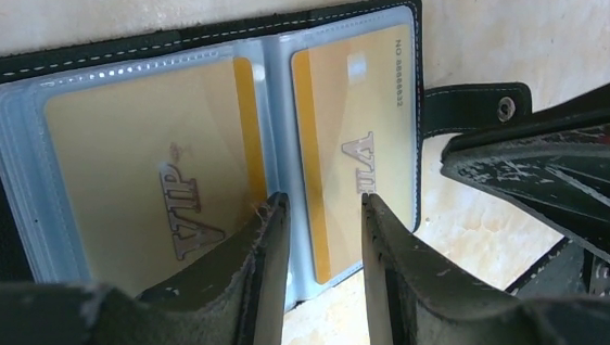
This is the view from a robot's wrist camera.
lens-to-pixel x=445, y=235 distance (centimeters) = 23.9
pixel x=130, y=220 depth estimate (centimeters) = 12.1
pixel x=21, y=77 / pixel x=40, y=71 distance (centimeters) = 0.4
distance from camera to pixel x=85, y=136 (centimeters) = 10.9
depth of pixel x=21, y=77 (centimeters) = 10.0
